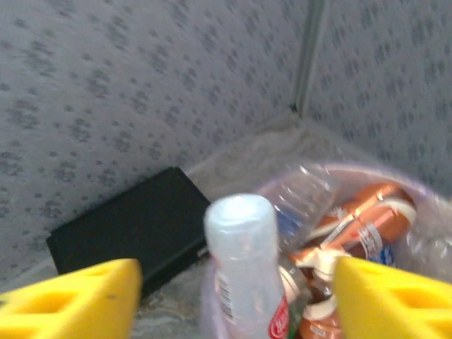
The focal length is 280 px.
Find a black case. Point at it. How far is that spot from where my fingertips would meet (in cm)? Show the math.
Where the fingertips would meet: pixel (233, 274), depth ≈ 9.3 cm
Black case: pixel (151, 224), depth ≈ 53.8 cm
Ahead = object depth − fingertip depth = 53.8 − 9.3 = 44.5 cm
Right of the fingertips ≈ -15.3 cm
Down from the fingertips ≈ 7.1 cm
Straight-line distance = √(ahead² + right² + down²) = √(44.5² + (-15.3)² + 7.1²) = 47.6 cm
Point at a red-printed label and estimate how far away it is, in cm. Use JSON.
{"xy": [278, 328], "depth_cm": 21.6}
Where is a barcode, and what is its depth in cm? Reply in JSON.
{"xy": [224, 293], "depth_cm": 20.9}
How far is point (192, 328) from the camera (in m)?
0.476
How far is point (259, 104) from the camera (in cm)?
78.5
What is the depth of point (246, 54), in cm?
63.6
